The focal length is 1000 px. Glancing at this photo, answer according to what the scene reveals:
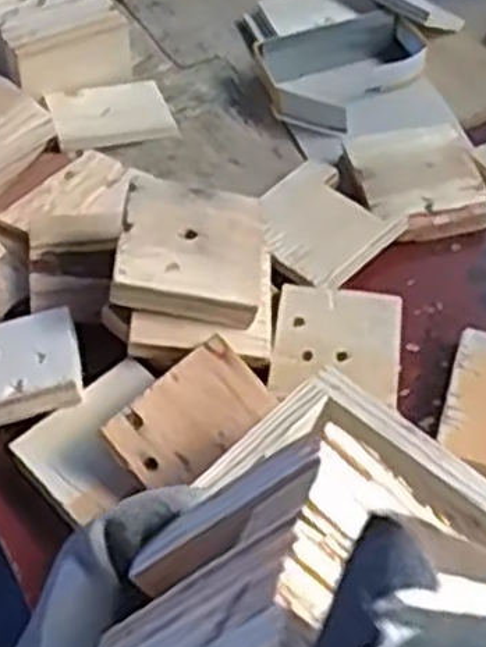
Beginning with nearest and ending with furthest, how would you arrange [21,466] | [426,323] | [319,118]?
[21,466] → [426,323] → [319,118]

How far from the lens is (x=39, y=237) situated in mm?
657

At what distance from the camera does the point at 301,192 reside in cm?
69.0

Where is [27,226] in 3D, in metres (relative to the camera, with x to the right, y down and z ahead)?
(-0.147, -0.066, 0.676)

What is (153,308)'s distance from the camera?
0.592 metres

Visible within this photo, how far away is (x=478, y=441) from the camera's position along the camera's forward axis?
0.571 m

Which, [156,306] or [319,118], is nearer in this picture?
[156,306]

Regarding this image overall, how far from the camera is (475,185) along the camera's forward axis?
27.07 inches

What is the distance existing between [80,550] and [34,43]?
0.501 m

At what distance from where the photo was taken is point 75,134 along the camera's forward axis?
73.4cm

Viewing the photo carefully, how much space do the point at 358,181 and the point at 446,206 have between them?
0.063 meters

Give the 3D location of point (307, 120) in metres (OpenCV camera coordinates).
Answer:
(0.048, -0.153, 0.742)

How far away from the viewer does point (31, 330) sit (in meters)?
0.608

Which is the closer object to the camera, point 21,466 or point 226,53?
point 21,466

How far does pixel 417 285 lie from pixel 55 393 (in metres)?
0.246

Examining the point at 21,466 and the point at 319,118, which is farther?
the point at 319,118

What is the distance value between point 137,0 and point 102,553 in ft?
2.122

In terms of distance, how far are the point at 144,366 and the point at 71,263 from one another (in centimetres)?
9.6

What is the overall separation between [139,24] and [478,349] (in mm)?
413

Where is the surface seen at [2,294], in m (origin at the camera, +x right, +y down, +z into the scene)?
(-0.157, -0.019, 0.652)

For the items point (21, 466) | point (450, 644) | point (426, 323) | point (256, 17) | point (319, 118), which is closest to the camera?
point (450, 644)

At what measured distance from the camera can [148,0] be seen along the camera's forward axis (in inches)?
33.74

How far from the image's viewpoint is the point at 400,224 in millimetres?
659
